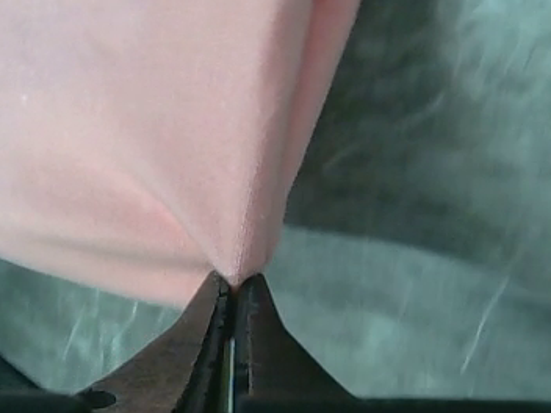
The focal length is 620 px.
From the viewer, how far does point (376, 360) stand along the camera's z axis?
0.628 ft

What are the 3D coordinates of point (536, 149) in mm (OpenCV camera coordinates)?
(62, -14, 147)

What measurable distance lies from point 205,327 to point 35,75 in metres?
0.171

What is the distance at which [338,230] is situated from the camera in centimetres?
19.2

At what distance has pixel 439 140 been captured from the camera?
6.45 inches

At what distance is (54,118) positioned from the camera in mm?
225

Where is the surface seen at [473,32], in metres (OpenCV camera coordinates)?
(0.049, -0.043, 0.152)

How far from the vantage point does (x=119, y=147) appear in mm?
198

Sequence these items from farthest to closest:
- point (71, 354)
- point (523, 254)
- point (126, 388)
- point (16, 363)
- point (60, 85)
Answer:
point (16, 363) > point (71, 354) > point (60, 85) > point (523, 254) > point (126, 388)

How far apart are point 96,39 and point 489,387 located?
16.9 cm

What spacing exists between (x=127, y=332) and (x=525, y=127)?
207 mm

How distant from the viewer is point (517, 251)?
0.155 meters

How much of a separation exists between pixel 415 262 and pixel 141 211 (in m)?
0.082

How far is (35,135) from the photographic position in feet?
0.754

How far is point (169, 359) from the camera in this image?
0.295 feet

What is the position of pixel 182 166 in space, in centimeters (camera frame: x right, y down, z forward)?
(-2.6, -1.1, 17.2)

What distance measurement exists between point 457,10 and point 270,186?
0.064 m

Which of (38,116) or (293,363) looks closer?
(293,363)

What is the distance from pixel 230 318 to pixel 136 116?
100mm

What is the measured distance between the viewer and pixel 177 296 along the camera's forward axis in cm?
17.3

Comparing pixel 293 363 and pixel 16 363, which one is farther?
pixel 16 363

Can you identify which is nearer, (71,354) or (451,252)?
(451,252)

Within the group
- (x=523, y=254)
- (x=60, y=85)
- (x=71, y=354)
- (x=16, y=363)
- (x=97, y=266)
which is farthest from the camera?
(x=16, y=363)
